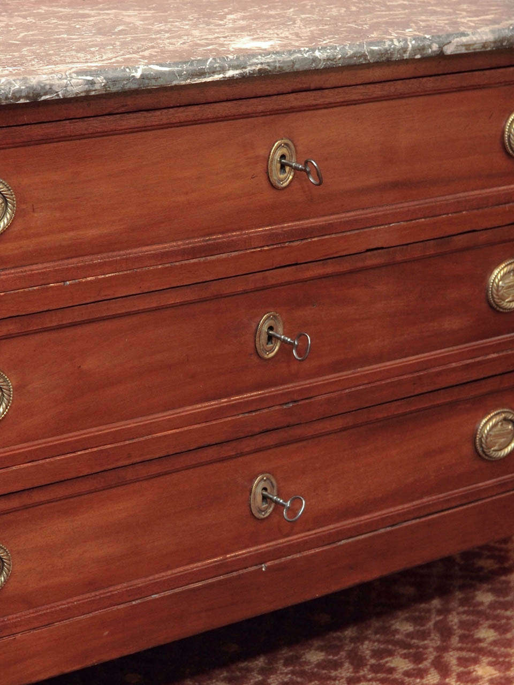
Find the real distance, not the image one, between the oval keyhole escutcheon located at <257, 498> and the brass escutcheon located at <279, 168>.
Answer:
My estimate is 1.2 ft.
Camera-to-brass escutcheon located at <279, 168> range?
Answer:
Depth: 5.0 ft.
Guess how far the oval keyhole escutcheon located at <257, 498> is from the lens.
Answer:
Its depth is about 5.3 ft.
